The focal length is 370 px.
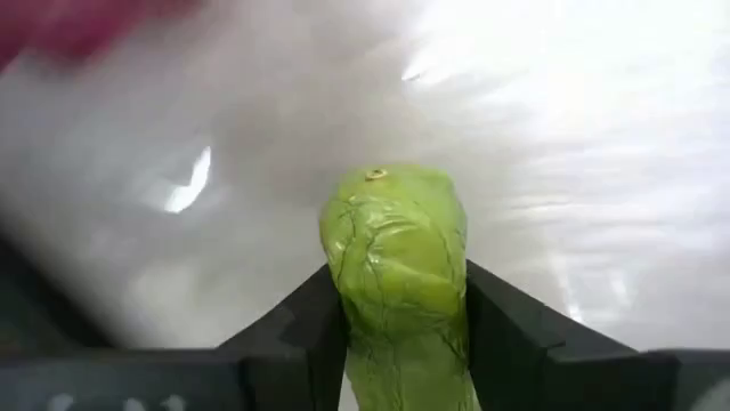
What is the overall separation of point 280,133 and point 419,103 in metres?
0.05

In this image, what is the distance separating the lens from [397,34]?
0.11 m

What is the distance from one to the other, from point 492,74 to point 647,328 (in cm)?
13.6

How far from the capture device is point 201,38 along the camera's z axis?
11.1 cm

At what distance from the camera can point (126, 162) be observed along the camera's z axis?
12.6cm

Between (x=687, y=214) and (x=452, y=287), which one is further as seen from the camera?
(x=687, y=214)

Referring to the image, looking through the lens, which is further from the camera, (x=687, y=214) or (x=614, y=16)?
(x=687, y=214)

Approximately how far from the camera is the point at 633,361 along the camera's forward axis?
4.2 cm

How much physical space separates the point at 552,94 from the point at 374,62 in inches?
2.35

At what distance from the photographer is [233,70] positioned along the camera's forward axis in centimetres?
11.5

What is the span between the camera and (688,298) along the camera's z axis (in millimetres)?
158

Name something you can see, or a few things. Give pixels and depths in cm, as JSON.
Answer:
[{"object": "green cucumber", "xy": [397, 263], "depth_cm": 7.9}]

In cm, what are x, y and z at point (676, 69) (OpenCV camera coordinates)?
(10.1, -4.6, 12.0)

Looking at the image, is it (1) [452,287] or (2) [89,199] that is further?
(2) [89,199]

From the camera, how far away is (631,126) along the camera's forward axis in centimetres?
12.7

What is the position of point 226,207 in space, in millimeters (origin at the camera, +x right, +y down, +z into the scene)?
(-51, -1, 134)

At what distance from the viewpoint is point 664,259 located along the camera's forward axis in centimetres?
14.9

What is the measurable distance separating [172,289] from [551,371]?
0.14m
